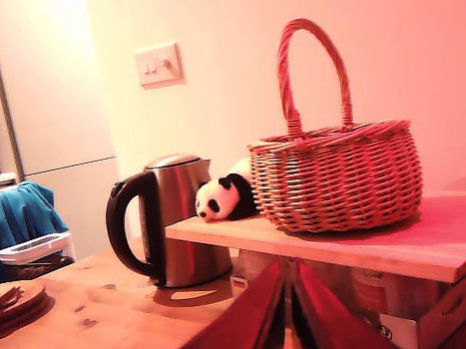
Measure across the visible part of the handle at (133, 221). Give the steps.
True size: about 17.0 cm
Edges: (129, 178), (138, 272)
Apparent size = sqrt((138 - 129)^2 + (272 - 178)^2) = 94 px
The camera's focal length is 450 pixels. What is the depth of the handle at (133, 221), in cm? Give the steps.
Distance = focal length * true size / apparent size = 450 * 17.0 / 94 = 81.4 cm
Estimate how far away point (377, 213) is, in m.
0.531
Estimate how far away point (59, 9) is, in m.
1.741
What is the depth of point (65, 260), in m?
1.175
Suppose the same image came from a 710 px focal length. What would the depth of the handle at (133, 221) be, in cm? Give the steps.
Distance = focal length * true size / apparent size = 710 * 17.0 / 94 = 128.4 cm
